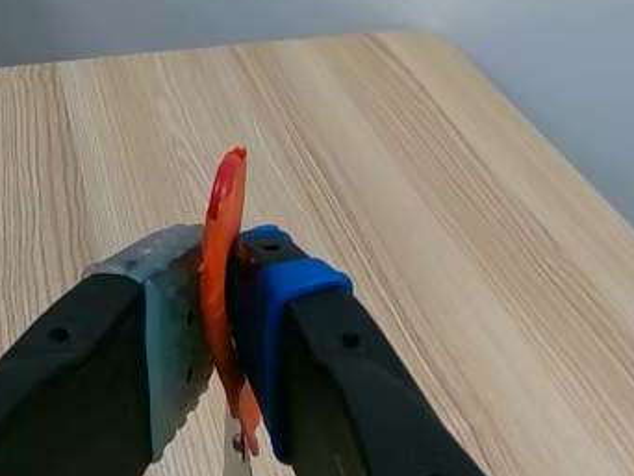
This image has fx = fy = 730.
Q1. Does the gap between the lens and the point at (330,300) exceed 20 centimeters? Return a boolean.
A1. false

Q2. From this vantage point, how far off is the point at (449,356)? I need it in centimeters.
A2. Around 45.1 centimeters.

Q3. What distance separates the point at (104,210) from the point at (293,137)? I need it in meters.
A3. Straight line: 0.170 meters.

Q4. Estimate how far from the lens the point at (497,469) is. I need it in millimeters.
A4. Looks like 397 millimeters.

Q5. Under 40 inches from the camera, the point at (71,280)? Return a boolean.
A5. true

